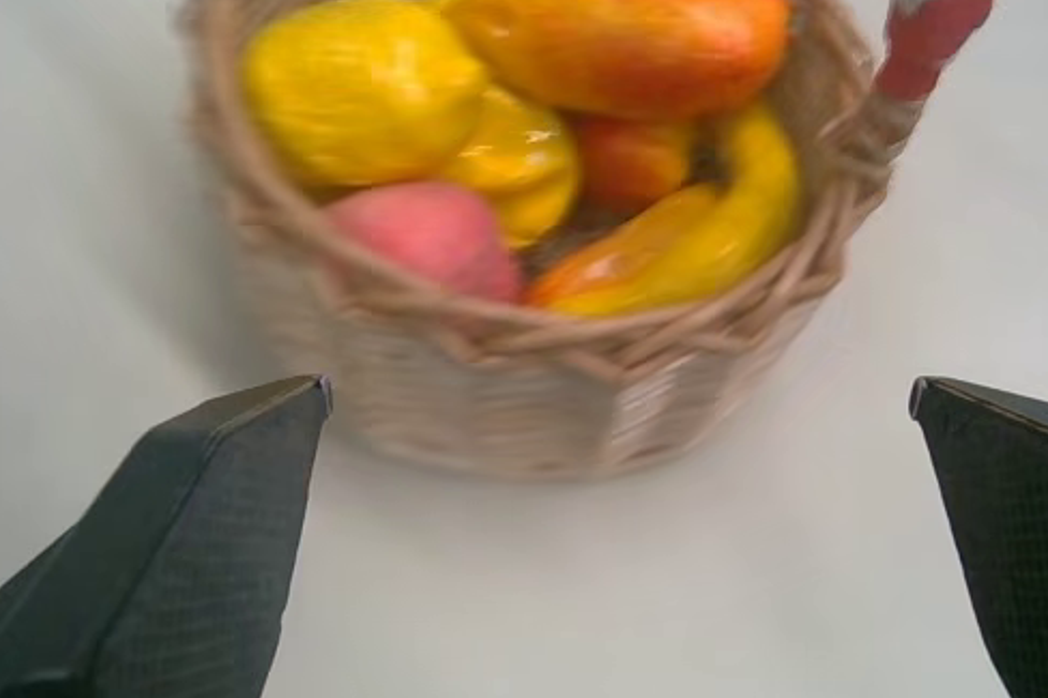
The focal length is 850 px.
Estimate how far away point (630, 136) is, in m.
0.273
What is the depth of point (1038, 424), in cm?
7.8
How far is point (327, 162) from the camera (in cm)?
22.5
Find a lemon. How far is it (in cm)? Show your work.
Pixel: (366, 86)
Endpoints: (252, 104), (486, 74)
Size in pixels = sqrt((486 - 252)^2 + (104 - 74)^2) = 236 px
True size: about 6.6 cm
Distance = focal length * true size / size in pixels = 850 * 6.6 / 236 = 23.8 cm
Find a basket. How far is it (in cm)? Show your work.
Pixel: (460, 383)
Endpoints: (205, 146), (900, 146)
Size in pixels = 900 - 205 = 695 px
True size: about 17.4 cm
Distance = focal length * true size / size in pixels = 850 * 17.4 / 695 = 21.3 cm
